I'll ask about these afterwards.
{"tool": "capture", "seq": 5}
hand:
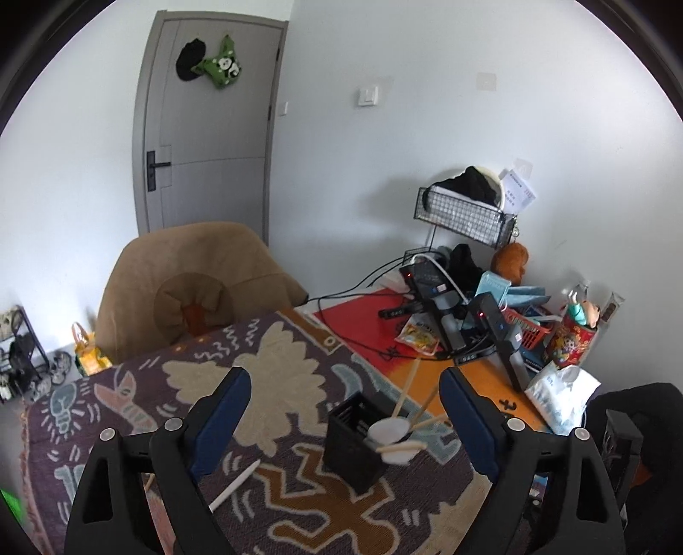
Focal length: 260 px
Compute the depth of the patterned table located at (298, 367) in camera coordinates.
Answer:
436 mm
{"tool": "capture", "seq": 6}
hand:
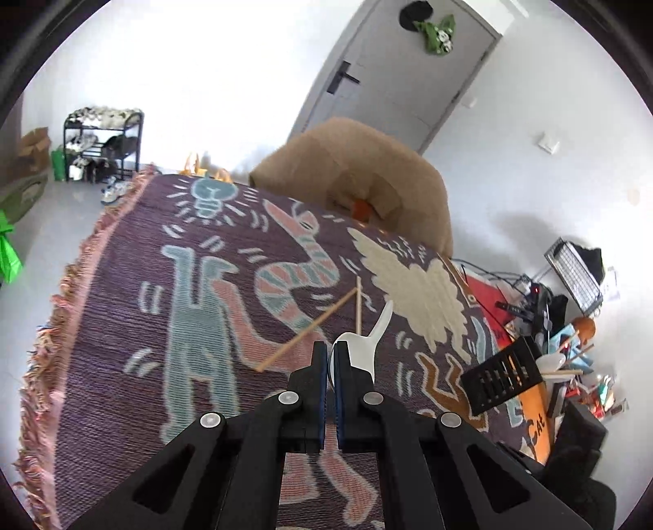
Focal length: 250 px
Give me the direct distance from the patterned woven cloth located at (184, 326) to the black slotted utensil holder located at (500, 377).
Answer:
390 mm
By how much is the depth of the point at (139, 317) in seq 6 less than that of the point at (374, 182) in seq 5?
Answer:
754 mm
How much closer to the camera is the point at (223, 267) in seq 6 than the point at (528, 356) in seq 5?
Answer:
246 mm
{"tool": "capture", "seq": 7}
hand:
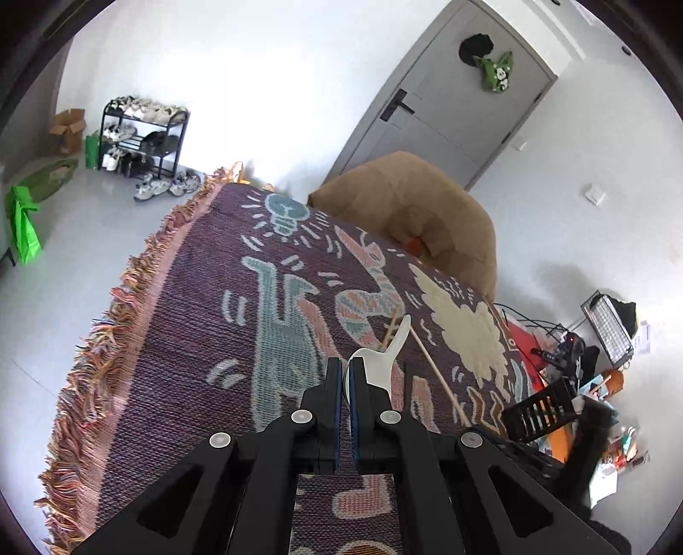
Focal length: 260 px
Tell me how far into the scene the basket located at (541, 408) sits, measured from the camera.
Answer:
288 mm
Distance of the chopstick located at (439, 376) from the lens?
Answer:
328 mm
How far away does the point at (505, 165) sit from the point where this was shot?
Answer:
1293 mm
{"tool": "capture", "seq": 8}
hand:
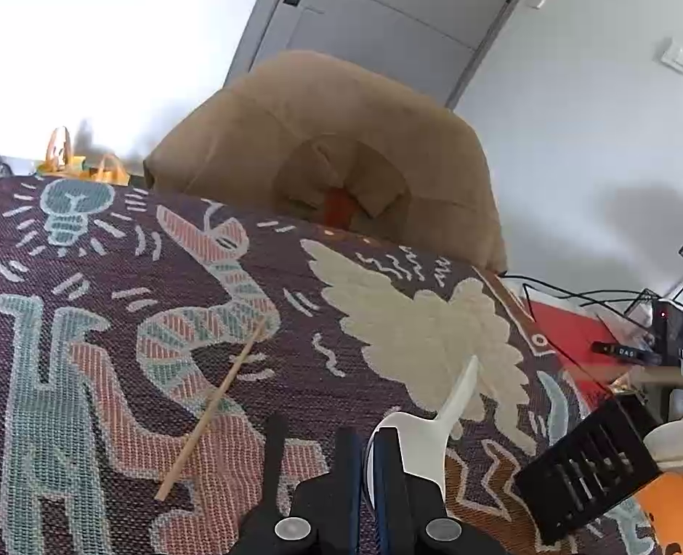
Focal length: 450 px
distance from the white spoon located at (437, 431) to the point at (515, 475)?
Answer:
253 mm
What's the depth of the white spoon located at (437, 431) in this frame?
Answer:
147 mm
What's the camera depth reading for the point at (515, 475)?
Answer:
339 mm
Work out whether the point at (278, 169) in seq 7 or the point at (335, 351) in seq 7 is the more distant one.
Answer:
the point at (278, 169) in seq 7
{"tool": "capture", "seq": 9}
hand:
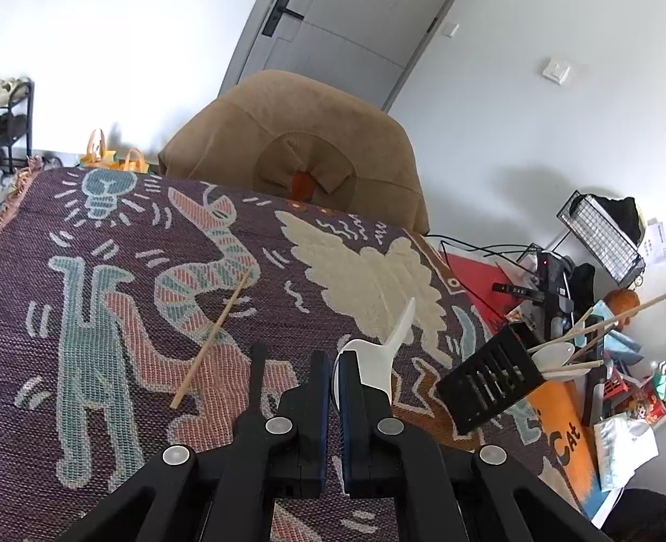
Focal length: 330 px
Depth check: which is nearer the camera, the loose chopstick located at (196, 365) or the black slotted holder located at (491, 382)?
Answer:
the loose chopstick
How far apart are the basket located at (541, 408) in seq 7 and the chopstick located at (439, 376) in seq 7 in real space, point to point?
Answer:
184 mm
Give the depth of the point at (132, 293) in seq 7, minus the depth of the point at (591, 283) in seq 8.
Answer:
-823 mm
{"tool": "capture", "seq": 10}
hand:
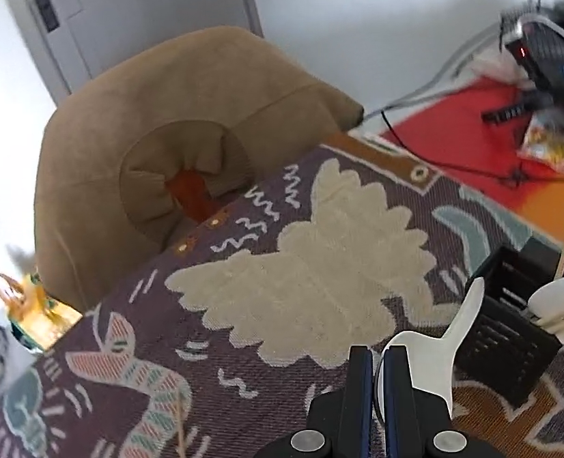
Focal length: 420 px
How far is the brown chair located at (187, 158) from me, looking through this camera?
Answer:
643 mm
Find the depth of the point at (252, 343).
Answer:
391 mm
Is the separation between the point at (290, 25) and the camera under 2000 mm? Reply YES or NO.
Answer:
YES
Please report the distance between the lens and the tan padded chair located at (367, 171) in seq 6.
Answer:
599 mm
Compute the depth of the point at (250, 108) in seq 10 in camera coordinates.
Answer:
608 mm
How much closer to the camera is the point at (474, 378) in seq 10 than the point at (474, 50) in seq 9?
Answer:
813 mm
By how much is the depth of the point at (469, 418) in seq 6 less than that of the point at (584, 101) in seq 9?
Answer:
433 mm
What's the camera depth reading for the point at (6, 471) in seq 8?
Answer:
183 mm
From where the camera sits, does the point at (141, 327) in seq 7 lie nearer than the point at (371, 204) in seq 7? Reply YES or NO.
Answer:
YES
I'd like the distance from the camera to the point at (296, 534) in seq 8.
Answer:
72 mm
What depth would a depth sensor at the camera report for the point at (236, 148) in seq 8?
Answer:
600 mm
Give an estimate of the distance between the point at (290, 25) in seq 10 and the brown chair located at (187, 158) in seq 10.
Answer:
1060 mm
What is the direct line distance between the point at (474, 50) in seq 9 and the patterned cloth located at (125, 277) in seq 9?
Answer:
1531 mm
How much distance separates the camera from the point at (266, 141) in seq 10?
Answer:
618 mm
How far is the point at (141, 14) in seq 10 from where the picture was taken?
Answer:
1355 mm
